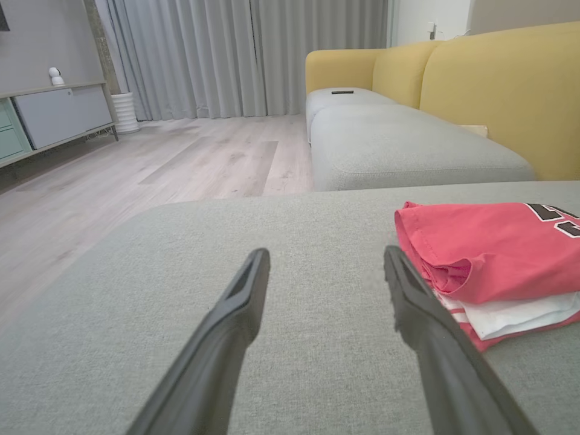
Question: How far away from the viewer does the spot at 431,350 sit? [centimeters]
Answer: Depth: 7 centimeters.

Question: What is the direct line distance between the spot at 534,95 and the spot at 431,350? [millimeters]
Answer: Just about 995 millimeters.

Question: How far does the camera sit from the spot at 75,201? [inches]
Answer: That's 63 inches.

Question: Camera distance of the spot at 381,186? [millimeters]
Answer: Estimated at 705 millimeters.

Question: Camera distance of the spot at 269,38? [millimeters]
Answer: It's 3430 millimeters away.

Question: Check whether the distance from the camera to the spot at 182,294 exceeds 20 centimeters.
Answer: yep

